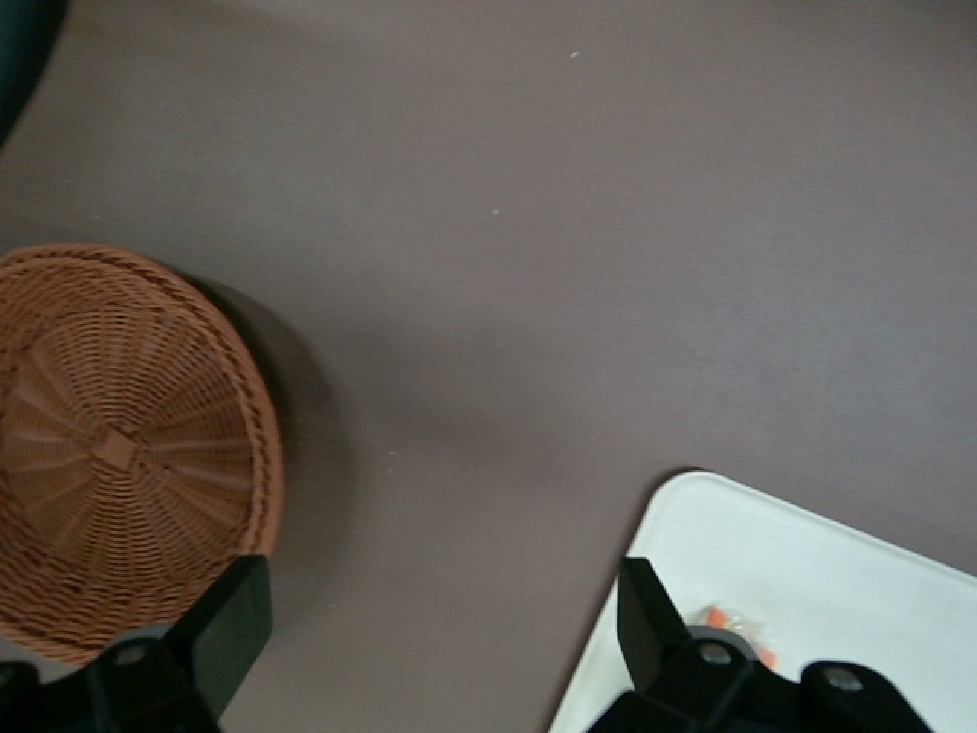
### Is the gripper to the left of the woven basket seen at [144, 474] in the image?
no

### How far should the end effector advance along its axis to be level with the woven basket in centimetres?
Along where the gripper points, the separation between its tips and the woven basket is 26.3cm.

